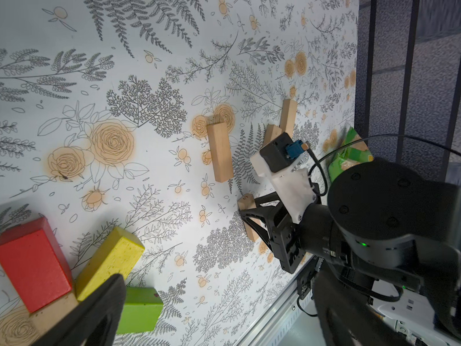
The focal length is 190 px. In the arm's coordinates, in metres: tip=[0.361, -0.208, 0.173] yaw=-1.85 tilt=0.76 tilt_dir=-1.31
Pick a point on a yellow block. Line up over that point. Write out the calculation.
Yellow block: at (118, 254)
Where the gripper would land: (129, 209)
Error right in the image: about -0.018 m
Error up in the image: about -0.031 m
Image right, in the arm's axes = (cos(yaw), sin(yaw)) = (cos(-1.85), sin(-1.85)) = (-0.276, -0.961)
Image up, in the arm's axes = (-sin(yaw), cos(yaw)) = (0.961, -0.276)
Move = error right * image right + error up * image up = -0.018 * (-0.276, -0.961) + (-0.031) * (0.961, -0.276) = (-0.025, 0.026) m
New position = tip + move = (0.361, -0.208) + (-0.025, 0.026) = (0.336, -0.182) m
Distance to move = sqrt((-0.025)^2 + 0.026^2) = 0.036 m
Already lined up (within 0.02 m)? 0.036 >= 0.02, so no
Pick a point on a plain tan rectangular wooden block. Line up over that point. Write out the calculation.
Plain tan rectangular wooden block: at (218, 133)
Where the gripper would land: (129, 209)
Error right in the image: about 0.108 m
Error up in the image: about 0.080 m
Image right, in the arm's axes = (cos(yaw), sin(yaw)) = (cos(-1.85), sin(-1.85)) = (-0.276, -0.961)
Image up, in the arm's axes = (-sin(yaw), cos(yaw)) = (0.961, -0.276)
Move = error right * image right + error up * image up = 0.108 * (-0.276, -0.961) + 0.080 * (0.961, -0.276) = (0.047, -0.126) m
New position = tip + move = (0.361, -0.208) + (0.047, -0.126) = (0.408, -0.334) m
Distance to move = sqrt(0.047^2 + (-0.126)^2) = 0.134 m
Already lined up (within 0.02 m)? 0.134 >= 0.02, so no
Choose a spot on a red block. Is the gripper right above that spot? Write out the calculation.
Red block: at (26, 249)
Where the gripper would land: (129, 209)
Error right in the image: about -0.079 m
Error up in the image: about -0.007 m
Image right, in the arm's axes = (cos(yaw), sin(yaw)) = (cos(-1.85), sin(-1.85)) = (-0.276, -0.961)
Image up, in the arm's axes = (-sin(yaw), cos(yaw)) = (0.961, -0.276)
Move = error right * image right + error up * image up = -0.079 * (-0.276, -0.961) + (-0.007) * (0.961, -0.276) = (0.015, 0.078) m
New position = tip + move = (0.361, -0.208) + (0.015, 0.078) = (0.376, -0.130) m
Distance to move = sqrt(0.015^2 + 0.078^2) = 0.079 m
Lined up (within 0.02 m)? 0.079 >= 0.02, so no
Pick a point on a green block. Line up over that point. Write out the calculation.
Green block: at (143, 306)
Where the gripper would land: (129, 209)
Error right in the image: about 0.003 m
Error up in the image: about -0.094 m
Image right, in the arm's axes = (cos(yaw), sin(yaw)) = (cos(-1.85), sin(-1.85)) = (-0.276, -0.961)
Image up, in the arm's axes = (-sin(yaw), cos(yaw)) = (0.961, -0.276)
Move = error right * image right + error up * image up = 0.003 * (-0.276, -0.961) + (-0.094) * (0.961, -0.276) = (-0.091, 0.023) m
New position = tip + move = (0.361, -0.208) + (-0.091, 0.023) = (0.270, -0.185) m
Distance to move = sqrt((-0.091)^2 + 0.023^2) = 0.094 m
Already lined up (within 0.02 m)? 0.094 >= 0.02, so no
